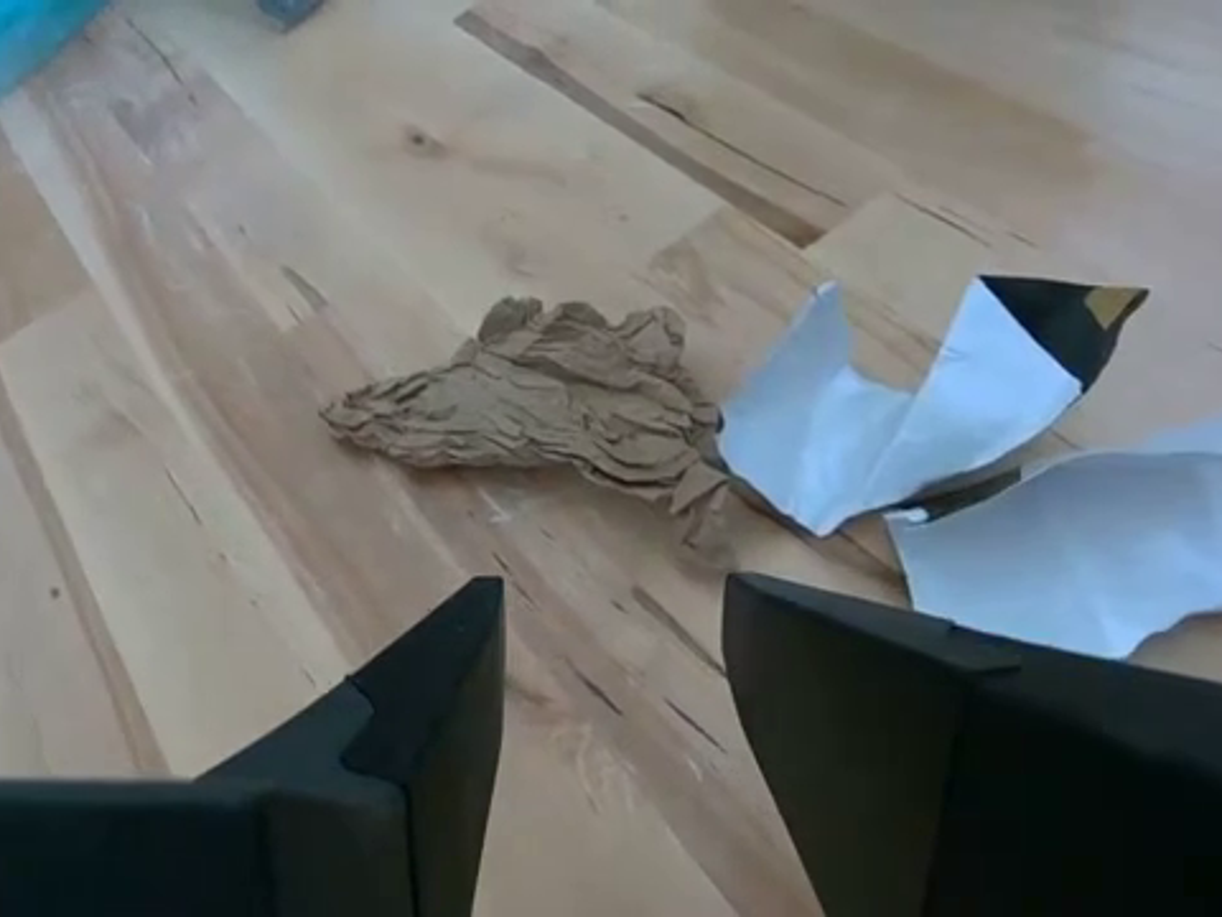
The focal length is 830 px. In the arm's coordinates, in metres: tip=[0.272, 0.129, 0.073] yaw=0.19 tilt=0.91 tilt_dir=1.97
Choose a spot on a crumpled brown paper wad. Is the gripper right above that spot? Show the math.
Crumpled brown paper wad: at (533, 411)
Where the gripper would land: (685, 736)
Offset right in the image ≈ -0.034 m
Offset up in the image ≈ 0.091 m
Image right, in the arm's axes = (cos(yaw), sin(yaw)) = (cos(0.19), sin(0.19)) = (0.982, 0.189)
Image up, in the arm's axes = (-sin(yaw), cos(yaw)) = (-0.189, 0.982)
Move = offset right · image right + offset up · image up = -0.034 · (0.982, 0.189) + 0.091 · (-0.189, 0.982) = (-0.051, 0.083) m
Goal = tip + move = (0.272, 0.129) + (-0.051, 0.083) = (0.221, 0.212) m
Distance to move = √((-0.051)² + 0.083²) = 0.097 m
Lined up (within 0.02 m)? 0.097 ≥ 0.02, so no
